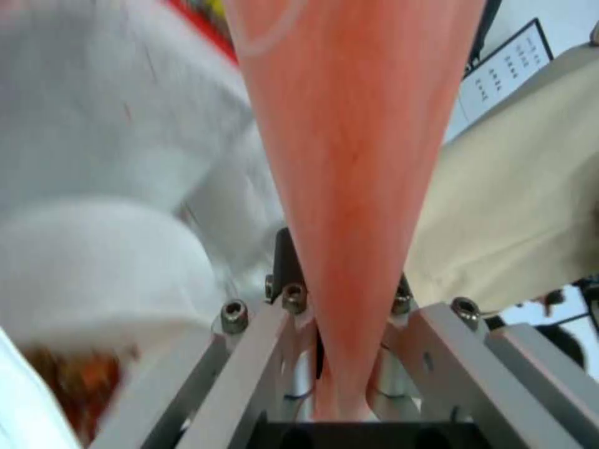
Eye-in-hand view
the spot at pixel (x=486, y=218) distance from lens:
0.631 m.
distance from camera to the spot at pixel (x=523, y=116):
0.617 m.
measured depth of the spot at pixel (x=473, y=228):
0.646 m.
the spot at pixel (x=460, y=201) depth estimate:
0.651 m.
the spot at pixel (x=525, y=238) depth (from camera):
0.605 m.
the spot at pixel (x=526, y=179) → the spot at pixel (x=525, y=238) length:
0.090 m.
the spot at pixel (x=526, y=179) depth from viewpoint:
0.592 m.
the spot at pixel (x=463, y=252) distance to camera:
0.665 m.
